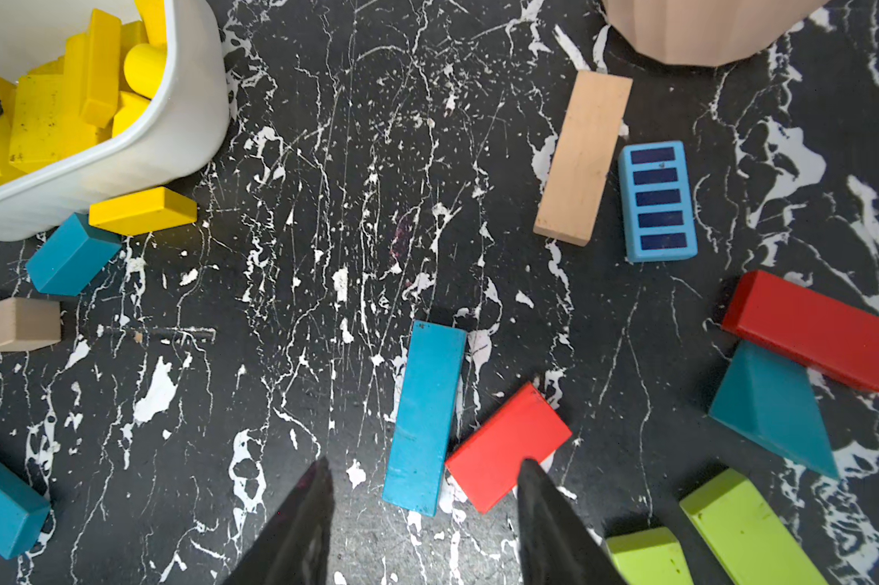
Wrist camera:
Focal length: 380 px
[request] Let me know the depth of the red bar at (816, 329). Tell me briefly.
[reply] In this image, the depth of the red bar at (816, 329) is roughly 17.4 centimetres.
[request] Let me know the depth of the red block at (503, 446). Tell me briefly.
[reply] In this image, the depth of the red block at (503, 446) is roughly 19.4 centimetres.
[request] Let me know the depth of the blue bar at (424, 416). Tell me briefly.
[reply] In this image, the depth of the blue bar at (424, 416) is roughly 20.3 centimetres.
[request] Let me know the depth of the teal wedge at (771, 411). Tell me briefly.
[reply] In this image, the depth of the teal wedge at (771, 411) is roughly 16.2 centimetres.
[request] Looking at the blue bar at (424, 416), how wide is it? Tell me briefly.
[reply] The span of the blue bar at (424, 416) from edge to edge is 2.9 centimetres.
